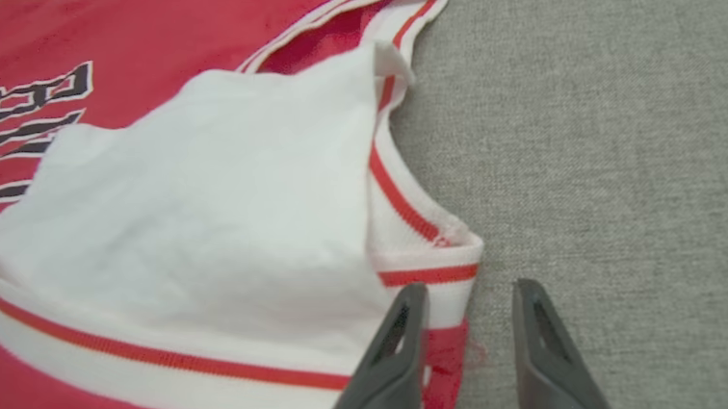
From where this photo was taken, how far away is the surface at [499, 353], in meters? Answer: 0.101 m
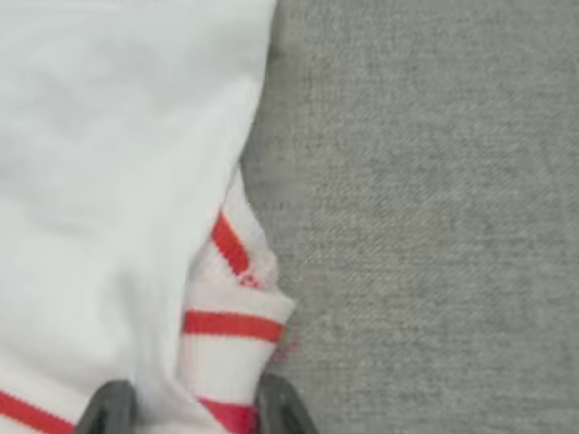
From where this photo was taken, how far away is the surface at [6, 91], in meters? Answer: 0.121 m
